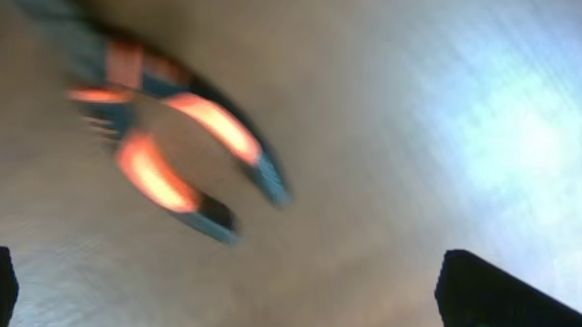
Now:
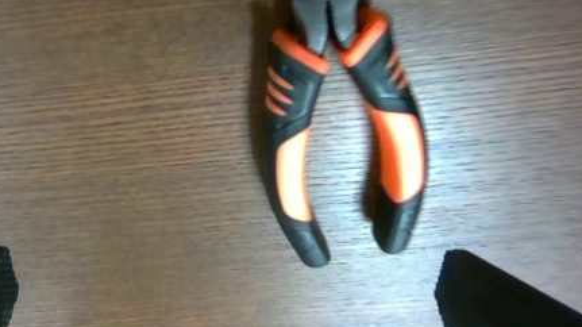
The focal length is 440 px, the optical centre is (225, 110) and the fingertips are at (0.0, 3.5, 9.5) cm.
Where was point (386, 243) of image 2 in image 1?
[276, 203]
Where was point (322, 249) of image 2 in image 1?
[226, 226]
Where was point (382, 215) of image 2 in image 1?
[256, 180]
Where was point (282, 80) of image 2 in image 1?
[100, 120]
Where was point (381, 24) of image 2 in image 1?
[137, 45]
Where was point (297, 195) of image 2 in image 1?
[168, 192]
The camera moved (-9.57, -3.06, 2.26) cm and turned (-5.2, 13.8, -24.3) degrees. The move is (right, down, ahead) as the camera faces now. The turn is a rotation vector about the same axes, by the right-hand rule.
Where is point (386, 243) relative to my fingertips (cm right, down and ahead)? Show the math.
Match in image 1: (276, 203)
Lens distortion: small
With the camera's turn undone = (276, 203) rotated by (5.2, -13.8, 24.3) degrees = (138, 154)
Shift in x = 138 - 386 = -248 px
Pixels from centre = 138 - 225 = -87 px
Depth = (focal length * move right - pixels from centre * move ahead) / shift = (440 * (-9.57) - (-87) * 2.26) / (-248) = (-4210.8 - (-196.62)) / (-248) = -4014.18 / (-248) = 16.2 cm
Right of the camera = (x - centre x) * depth / focal length = (386 - 225) * 16.2 / 440 = 5.9 cm
Down from the camera = (y - centre y) * depth / focal length = (243 - 110) * 16.2 / 440 = 4.9 cm
From the fingertips = (right, down, depth) - fingertips = (5.9, 4.9, 16.2) - (0.0, 3.5, 9.5) = (5.9, 1.4, 6.7) cm
Between the fingers? no
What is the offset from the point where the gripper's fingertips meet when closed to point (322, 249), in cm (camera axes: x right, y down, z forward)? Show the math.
Match in image 1: (226, 226)
Lens distortion: small
With the camera's turn undone = (226, 226) rotated by (5.2, -13.8, 24.3) degrees = (81, 156)
Shift in x = 81 - 322 = -241 px
Pixels from centre = 81 - 225 = -144 px
Depth = (focal length * move right - pixels from centre * move ahead) / shift = (440 * (-9.57) - (-144) * 2.26) / (-241) = (-4210.8 - (-325.44)) / (-241) = -3885.36 / (-241) = 16.1 cm
Right of the camera = (x - centre x) * depth / focal length = (322 - 225) * 16.1 / 440 = 3.5 cm
Down from the camera = (y - centre y) * depth / focal length = (249 - 110) * 16.1 / 440 = 5.1 cm
From the fingertips = (right, down, depth) - fingertips = (3.5, 5.1, 16.1) - (0.0, 3.5, 9.5) = (3.5, 1.6, 6.6) cm
Between the fingers? no
